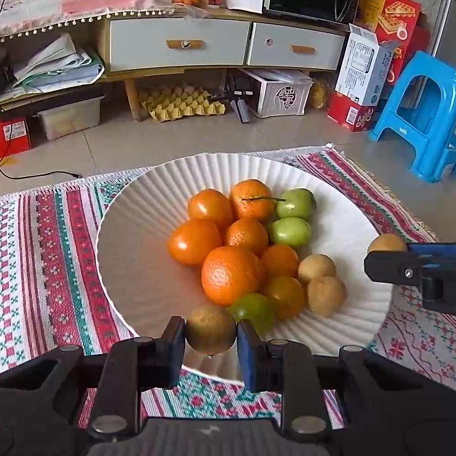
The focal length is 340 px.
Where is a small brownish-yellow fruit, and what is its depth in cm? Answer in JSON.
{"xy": [210, 329], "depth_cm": 14.2}
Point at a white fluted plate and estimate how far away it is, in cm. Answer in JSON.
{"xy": [138, 256], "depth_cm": 22.8}
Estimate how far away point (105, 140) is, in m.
1.00
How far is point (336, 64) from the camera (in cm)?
121.6
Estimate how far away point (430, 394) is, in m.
0.06
